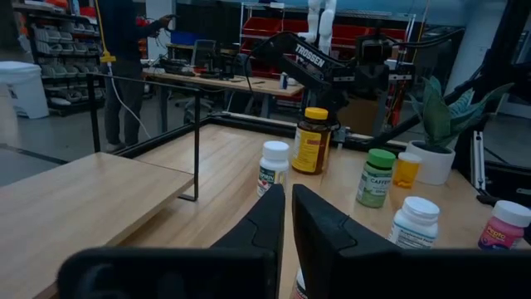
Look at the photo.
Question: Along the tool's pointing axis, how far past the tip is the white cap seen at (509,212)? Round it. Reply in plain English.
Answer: Only counting the approach direction, the white cap seen at (509,212) is forward of the fingertip plane by 0.22 m.

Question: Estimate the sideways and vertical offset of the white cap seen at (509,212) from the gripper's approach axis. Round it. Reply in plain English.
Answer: To center the white cap seen at (509,212) on the tool axis, the gripper moves 0.32 m right and 0.14 m down.

